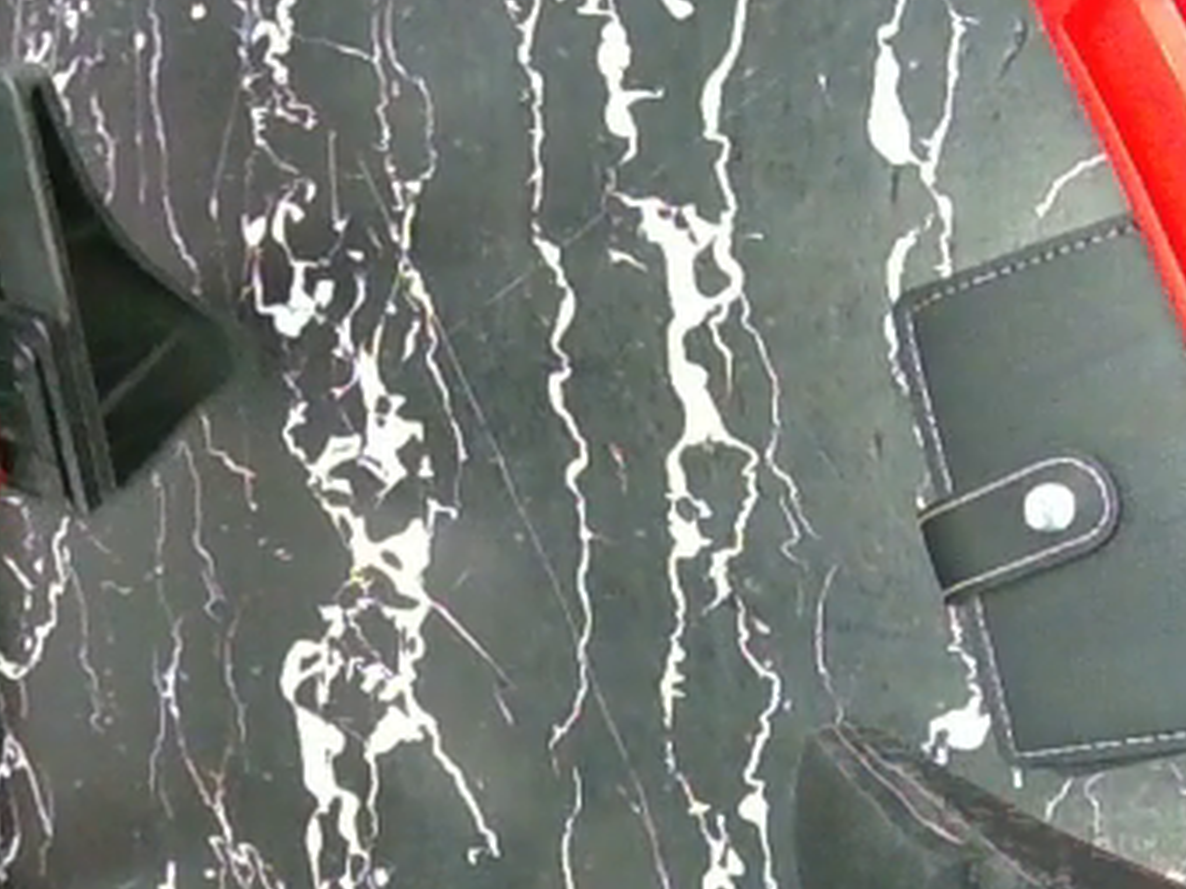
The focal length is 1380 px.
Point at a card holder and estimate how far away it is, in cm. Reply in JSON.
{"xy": [1103, 561], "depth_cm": 27.2}
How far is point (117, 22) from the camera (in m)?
0.449
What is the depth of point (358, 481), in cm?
40.5
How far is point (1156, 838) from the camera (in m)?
0.289
